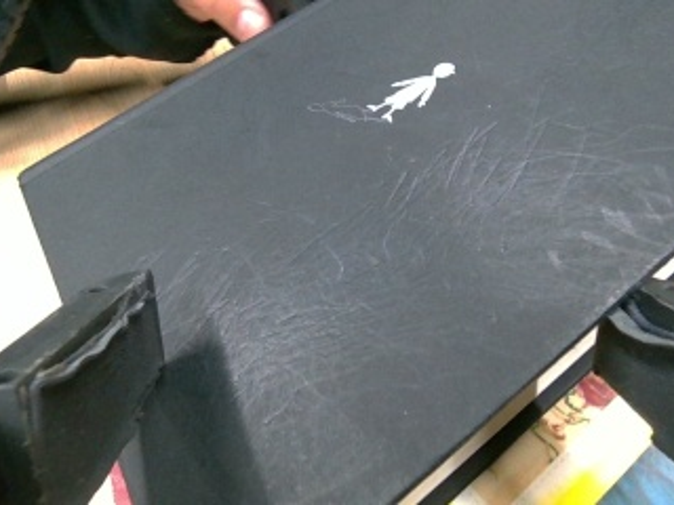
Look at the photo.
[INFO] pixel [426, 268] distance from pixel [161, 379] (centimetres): 5.9
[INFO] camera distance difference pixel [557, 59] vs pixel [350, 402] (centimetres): 3.5
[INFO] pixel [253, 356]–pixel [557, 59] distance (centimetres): 10.5
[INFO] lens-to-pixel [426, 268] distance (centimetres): 9.2
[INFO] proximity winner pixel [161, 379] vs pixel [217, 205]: pixel [161, 379]
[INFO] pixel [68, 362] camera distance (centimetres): 6.1
